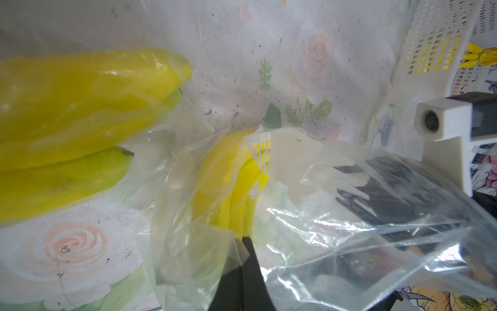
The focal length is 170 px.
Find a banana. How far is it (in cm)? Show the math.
Pixel: (37, 190)
Edge pixels: (61, 162), (70, 202)
Size in the image = √((70 − 61)² + (202 − 162)²) = 41 px
Actual size ≈ 2.4 cm
Distance from the camera = focal length × actual size ÷ size in the image = 170 × 2.4 ÷ 41 = 10.0 cm
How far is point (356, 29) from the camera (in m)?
0.300
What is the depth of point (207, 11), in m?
0.171
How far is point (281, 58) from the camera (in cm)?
23.1
